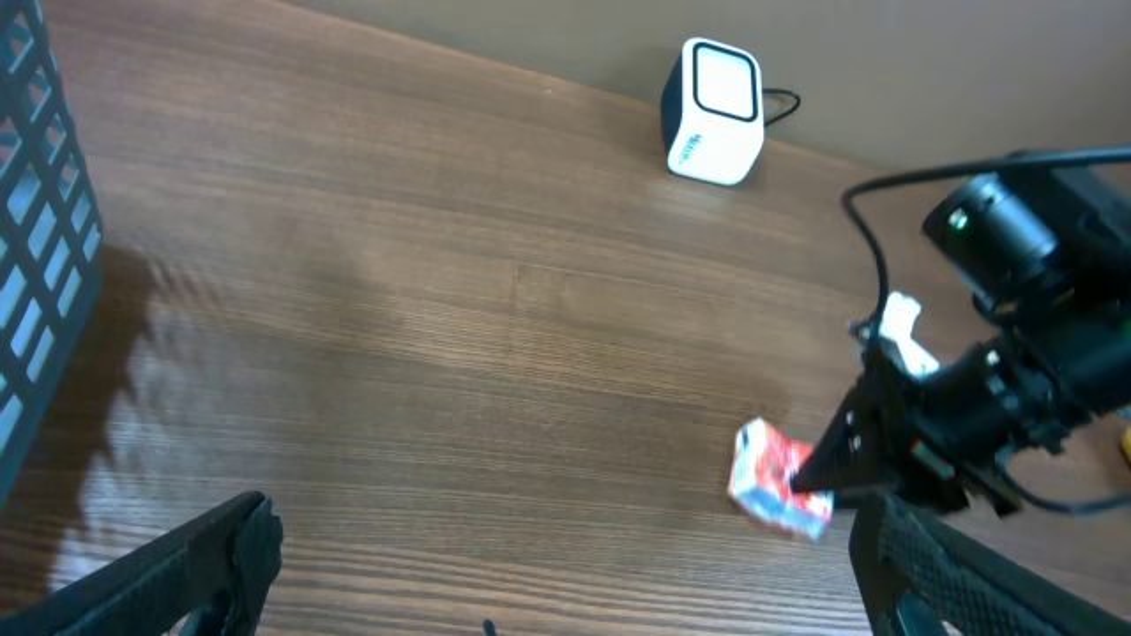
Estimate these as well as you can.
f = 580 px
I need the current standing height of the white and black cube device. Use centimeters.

8.6 cm

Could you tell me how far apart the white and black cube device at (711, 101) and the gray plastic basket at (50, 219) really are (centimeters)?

49.9 cm

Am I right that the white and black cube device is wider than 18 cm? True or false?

false

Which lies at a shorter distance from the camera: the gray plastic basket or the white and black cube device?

the gray plastic basket

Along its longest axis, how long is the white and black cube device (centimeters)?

13.9 cm

